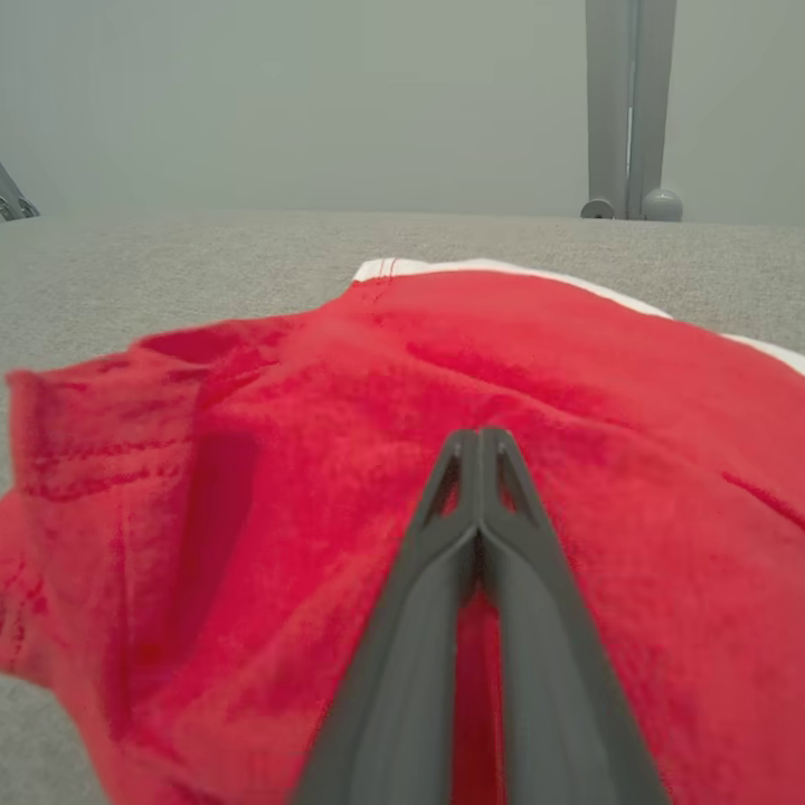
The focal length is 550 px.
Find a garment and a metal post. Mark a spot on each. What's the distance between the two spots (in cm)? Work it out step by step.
Garment: at (246, 503), depth ≈ 11.7 cm
Metal post: at (617, 111), depth ≈ 50.3 cm
Offset across the image ≈ 34.5 cm
Depth offset = 50.3 - 11.7 = 38.6 cm
Distance = sqrt(offset across the image^2 + depth offset^2) = sqrt(34.5^2 + 38.6^2) = 51.8 cm
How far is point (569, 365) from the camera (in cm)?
13.0
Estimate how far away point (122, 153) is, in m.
0.78
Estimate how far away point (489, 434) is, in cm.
10.2
